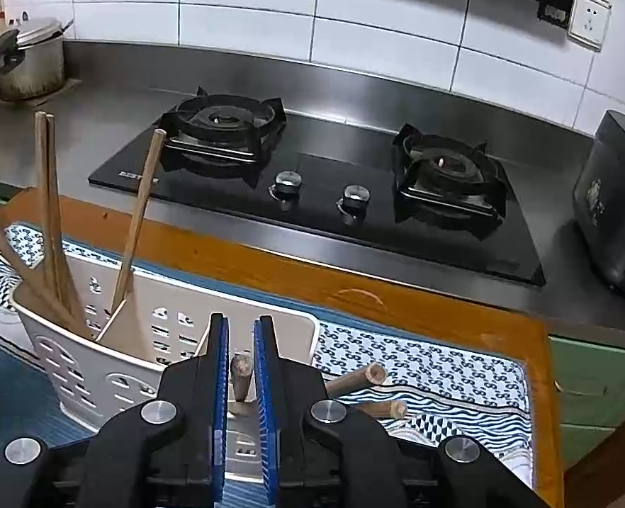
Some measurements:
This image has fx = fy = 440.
1. How far off is the surface at 556,149 from whoever took this picture, in inches? Round it.
36
2. Is the surface at 326,104 nearer the camera than the surface at 96,368 is? Reply YES or NO.
NO
3. Depth order question: does the surface at 161,249 come after the surface at 475,249 going away from the camera? Reply YES or NO.
NO
4. Depth-wise, which is further back, the surface at 222,220 or the surface at 403,204?
surface at 403,204
